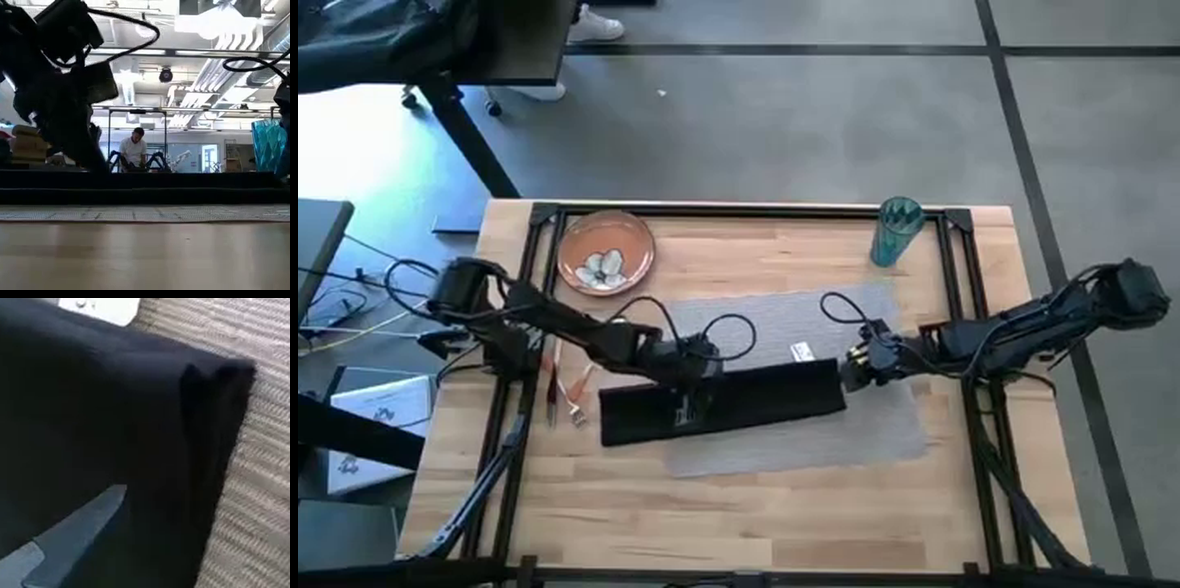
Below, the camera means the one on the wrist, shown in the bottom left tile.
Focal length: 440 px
does point x=119, y=523 sit further than 3.8 centimetres away from the lens
yes
Measure point x=179, y=368 to point x=97, y=463, straight line.
About 5.1 centimetres, straight-line.
Depth check: which is nearer the camera, point x=256, y=419 or point x=91, y=350?
It's point x=256, y=419.
